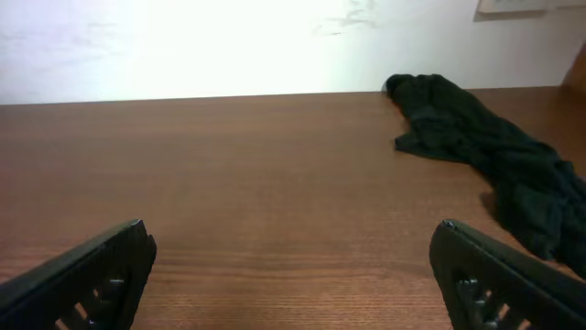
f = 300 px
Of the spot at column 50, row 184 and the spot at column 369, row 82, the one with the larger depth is the spot at column 369, row 82.
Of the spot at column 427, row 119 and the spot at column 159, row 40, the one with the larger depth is the spot at column 159, row 40.
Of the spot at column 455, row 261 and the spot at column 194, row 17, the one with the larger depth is the spot at column 194, row 17.
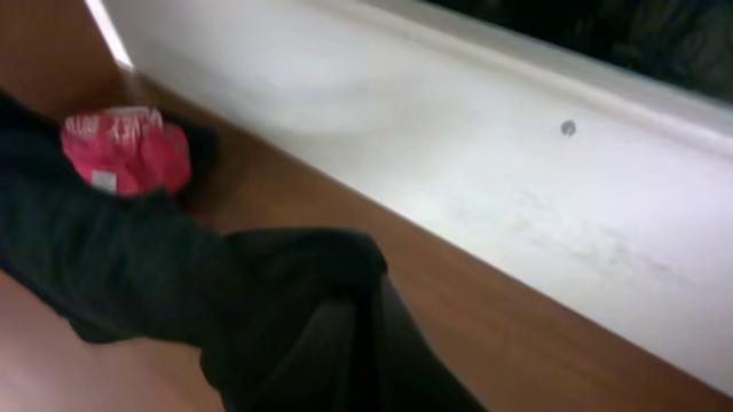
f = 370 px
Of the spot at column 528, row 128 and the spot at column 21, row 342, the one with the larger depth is the spot at column 21, row 342.
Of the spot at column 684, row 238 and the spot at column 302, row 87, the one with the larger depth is the spot at column 302, row 87.
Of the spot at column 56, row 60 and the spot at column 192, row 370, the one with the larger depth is the spot at column 56, row 60.
